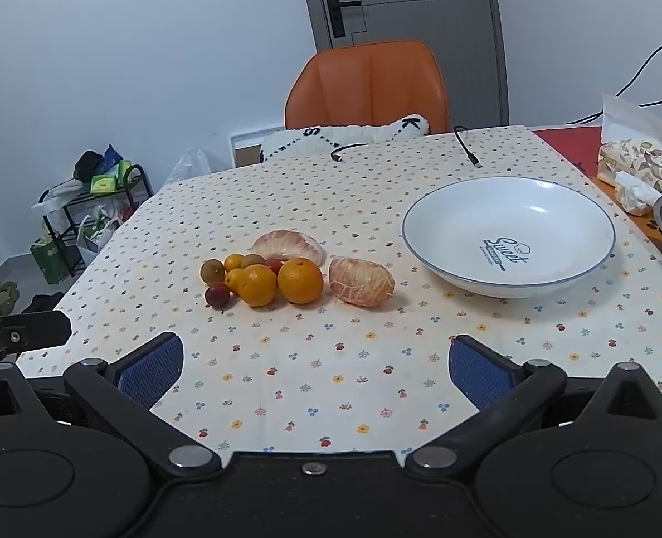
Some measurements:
**Judge whether the surface at (366, 316) lies more than 19cm away from the camera. Answer yes or no.**
Yes.

**Is distance camera to the surface at (373, 447) smaller than 20cm? Answer yes or no.**
No.

**Distance from the surface at (383, 235) to the surface at (147, 320)?**
~26.6cm.

